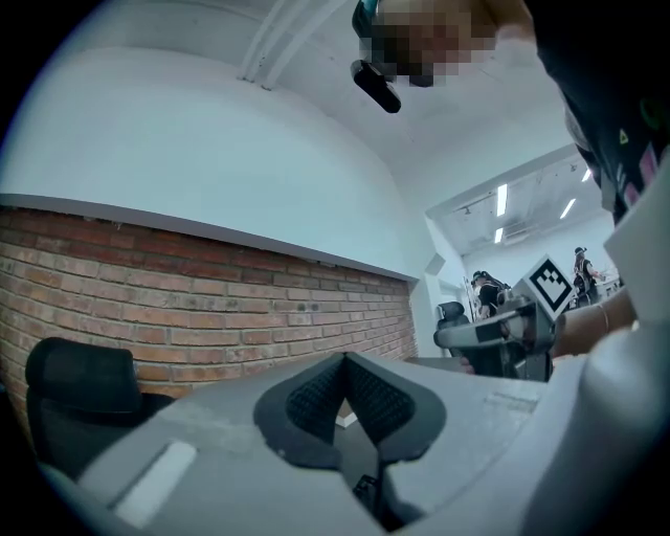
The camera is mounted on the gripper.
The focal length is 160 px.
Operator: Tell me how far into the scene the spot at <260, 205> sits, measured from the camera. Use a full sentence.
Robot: From the look of it, the spot at <260, 205> is 506mm from the camera.
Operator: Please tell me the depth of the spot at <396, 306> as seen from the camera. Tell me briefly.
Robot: The spot at <396, 306> appears at a camera distance of 1148mm.
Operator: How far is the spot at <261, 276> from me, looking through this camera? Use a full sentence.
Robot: The spot at <261, 276> has a depth from the camera of 582mm.
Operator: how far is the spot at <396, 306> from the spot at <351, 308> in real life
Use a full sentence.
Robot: The straight-line distance between the spot at <351, 308> and the spot at <396, 306> is 489mm.
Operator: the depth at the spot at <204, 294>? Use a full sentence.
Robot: The distance between the camera and the spot at <204, 294> comes out to 431mm.
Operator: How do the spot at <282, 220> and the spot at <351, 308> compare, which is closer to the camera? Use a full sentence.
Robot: Weighing the spot at <282, 220> against the spot at <351, 308> for camera distance, the nearer is the spot at <282, 220>.
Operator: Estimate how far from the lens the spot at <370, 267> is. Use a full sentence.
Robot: The image puts the spot at <370, 267> at a depth of 885mm.
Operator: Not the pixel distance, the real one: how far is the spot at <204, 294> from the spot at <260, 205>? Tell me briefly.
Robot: Straight-line distance, the spot at <204, 294> to the spot at <260, 205>: 360mm.
